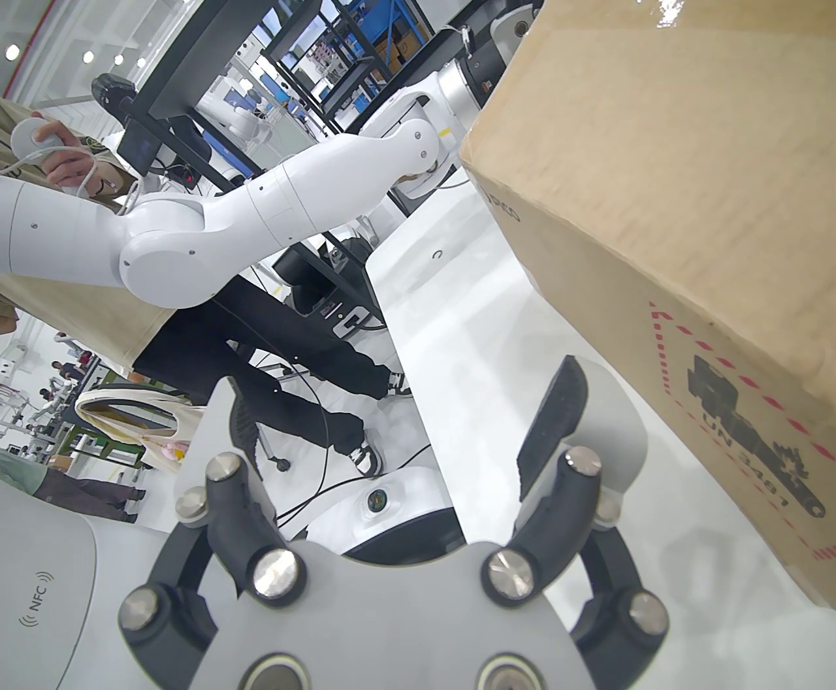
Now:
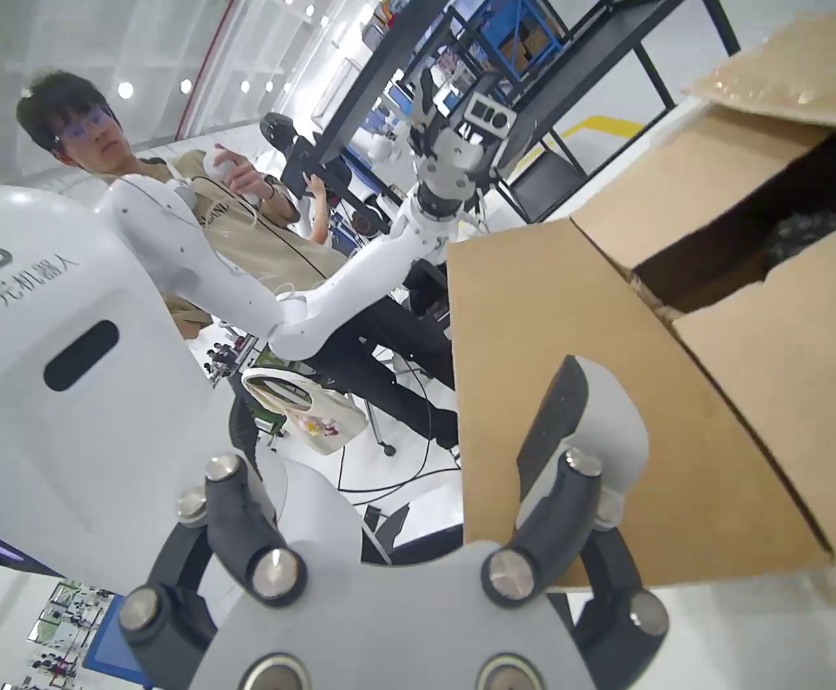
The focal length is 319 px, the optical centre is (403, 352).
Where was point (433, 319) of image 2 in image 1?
[320, 316]
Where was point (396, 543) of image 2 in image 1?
hidden
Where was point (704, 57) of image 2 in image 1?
hidden
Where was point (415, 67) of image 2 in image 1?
[288, 39]
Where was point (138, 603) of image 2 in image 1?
on the gripper
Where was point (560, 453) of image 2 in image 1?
on the gripper
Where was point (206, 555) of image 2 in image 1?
on the gripper
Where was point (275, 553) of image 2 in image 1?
on the gripper
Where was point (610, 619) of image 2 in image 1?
on the gripper
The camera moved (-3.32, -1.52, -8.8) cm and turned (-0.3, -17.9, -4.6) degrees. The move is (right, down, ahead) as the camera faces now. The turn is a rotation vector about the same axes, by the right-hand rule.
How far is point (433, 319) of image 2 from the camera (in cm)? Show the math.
Same point in image 1: (320, 316)
Lens distortion: small
Without the rotation = (320, 316) rotated by (0.3, 17.9, 4.6) degrees = (424, 313)
Parallax in x = 424 − 433 = -9 px, too small to triangulate
Depth ≈ 150.0 cm
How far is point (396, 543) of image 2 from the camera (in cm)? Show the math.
Same point in image 1: hidden, so can't triangulate
Depth ≈ 80.9 cm
